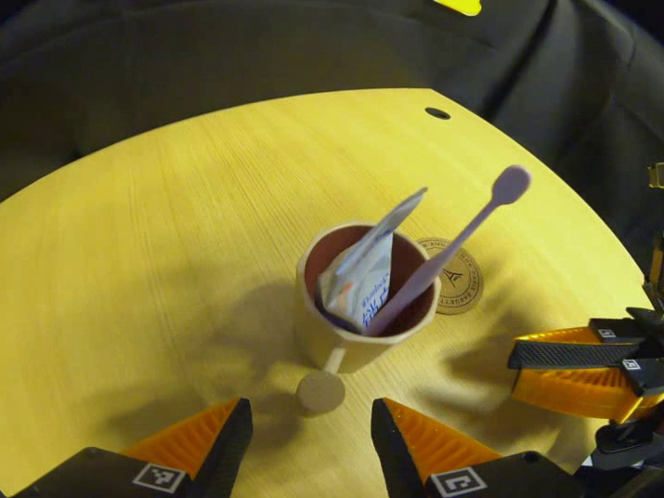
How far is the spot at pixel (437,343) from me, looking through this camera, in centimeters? 24cm
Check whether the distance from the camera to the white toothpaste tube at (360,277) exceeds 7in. no
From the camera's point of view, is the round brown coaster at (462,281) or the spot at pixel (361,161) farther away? the spot at pixel (361,161)
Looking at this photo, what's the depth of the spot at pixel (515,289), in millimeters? 288mm
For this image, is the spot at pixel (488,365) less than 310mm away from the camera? yes
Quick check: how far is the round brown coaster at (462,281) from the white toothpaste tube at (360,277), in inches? 8in
